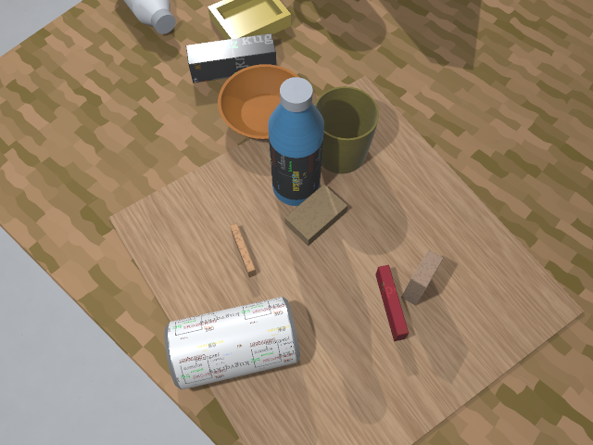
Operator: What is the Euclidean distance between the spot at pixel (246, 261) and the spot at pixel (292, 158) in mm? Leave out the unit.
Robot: 126
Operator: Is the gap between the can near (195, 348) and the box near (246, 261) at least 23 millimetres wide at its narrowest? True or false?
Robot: true
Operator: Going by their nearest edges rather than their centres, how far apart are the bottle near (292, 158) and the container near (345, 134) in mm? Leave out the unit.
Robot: 8
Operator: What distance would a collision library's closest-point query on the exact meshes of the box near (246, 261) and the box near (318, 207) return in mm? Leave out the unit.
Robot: 52
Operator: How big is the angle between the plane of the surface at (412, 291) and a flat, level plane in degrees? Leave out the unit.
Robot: 90
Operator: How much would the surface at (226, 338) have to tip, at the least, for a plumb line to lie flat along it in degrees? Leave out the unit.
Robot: 83
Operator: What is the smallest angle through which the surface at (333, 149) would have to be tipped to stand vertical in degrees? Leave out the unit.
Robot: 3
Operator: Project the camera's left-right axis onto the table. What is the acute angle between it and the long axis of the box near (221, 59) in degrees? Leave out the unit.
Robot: 11
